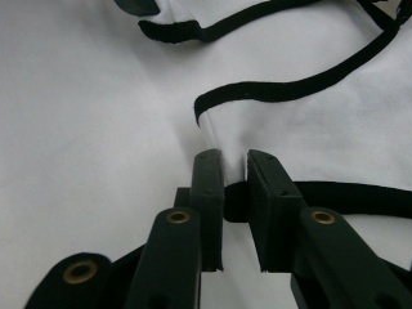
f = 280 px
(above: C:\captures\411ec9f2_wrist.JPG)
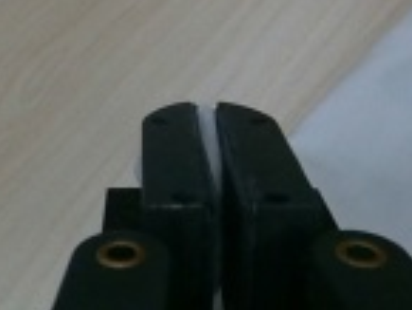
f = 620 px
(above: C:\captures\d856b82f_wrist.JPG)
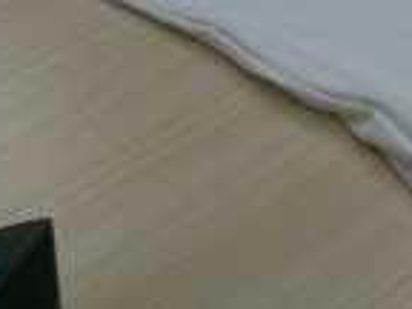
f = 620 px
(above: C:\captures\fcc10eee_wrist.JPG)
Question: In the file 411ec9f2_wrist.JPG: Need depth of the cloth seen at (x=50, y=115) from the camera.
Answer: 0.134 meters.

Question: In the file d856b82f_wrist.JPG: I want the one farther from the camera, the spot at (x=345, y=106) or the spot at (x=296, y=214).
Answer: The spot at (x=345, y=106).

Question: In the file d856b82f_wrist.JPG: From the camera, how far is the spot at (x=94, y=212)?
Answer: 0.283 meters.

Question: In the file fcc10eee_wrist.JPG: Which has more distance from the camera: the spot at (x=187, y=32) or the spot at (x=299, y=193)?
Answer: The spot at (x=187, y=32).

